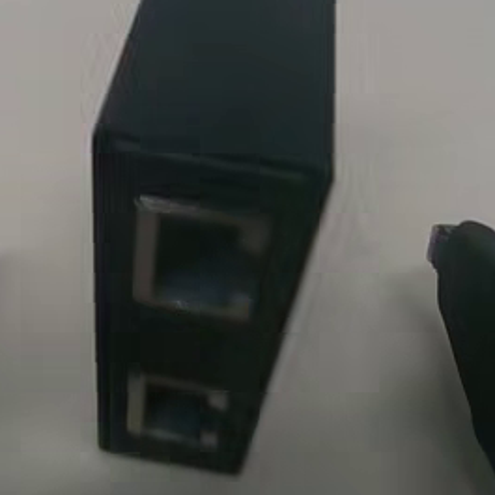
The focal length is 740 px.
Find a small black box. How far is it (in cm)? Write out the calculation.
Location: (225, 155)
Opposite edges: (92, 161), (325, 199)
Apparent size = √((325 - 92)² + (199 - 161)²) = 236 px
Physical size ≈ 2.0 cm
Depth = focal length · physical size / apparent size = 740 · 2.0 / 236 = 6.3 cm
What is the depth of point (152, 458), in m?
0.096
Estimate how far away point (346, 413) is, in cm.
9.8
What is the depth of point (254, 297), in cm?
7.1
